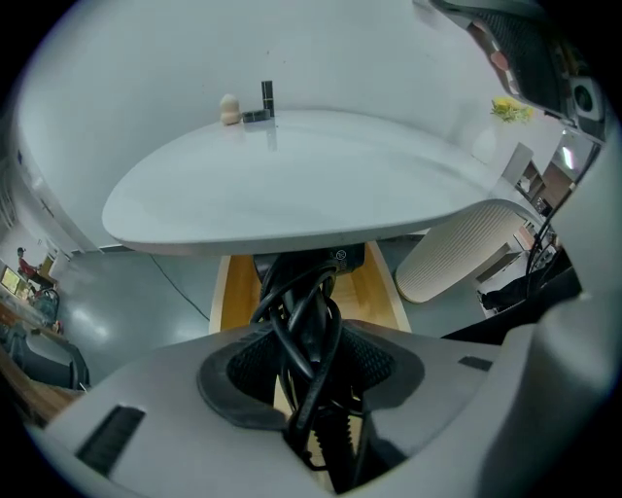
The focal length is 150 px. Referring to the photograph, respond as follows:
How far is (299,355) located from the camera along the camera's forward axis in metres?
0.074

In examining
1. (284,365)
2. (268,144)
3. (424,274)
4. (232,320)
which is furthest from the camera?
(424,274)

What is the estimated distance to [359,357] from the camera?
0.069m

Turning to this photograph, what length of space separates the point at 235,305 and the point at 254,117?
306 mm

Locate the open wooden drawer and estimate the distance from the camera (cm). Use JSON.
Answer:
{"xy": [237, 293], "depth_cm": 20.5}

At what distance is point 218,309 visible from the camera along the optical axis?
155 mm

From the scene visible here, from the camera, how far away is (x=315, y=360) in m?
0.075

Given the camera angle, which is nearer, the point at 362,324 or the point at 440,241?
the point at 362,324

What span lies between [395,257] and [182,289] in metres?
1.426

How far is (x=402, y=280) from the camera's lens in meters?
0.770

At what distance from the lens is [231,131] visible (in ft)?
0.511

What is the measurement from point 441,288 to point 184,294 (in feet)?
4.884

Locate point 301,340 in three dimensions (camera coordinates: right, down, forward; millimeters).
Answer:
(-6, 58, 83)

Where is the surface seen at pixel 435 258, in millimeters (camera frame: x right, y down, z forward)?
(586, 46, 566)

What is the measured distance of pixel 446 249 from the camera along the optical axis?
509 millimetres

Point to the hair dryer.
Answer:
(314,262)

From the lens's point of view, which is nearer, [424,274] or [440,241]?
[440,241]

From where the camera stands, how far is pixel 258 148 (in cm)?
10.4

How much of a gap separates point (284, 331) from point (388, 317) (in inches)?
6.28

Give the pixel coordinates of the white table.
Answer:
(292,185)
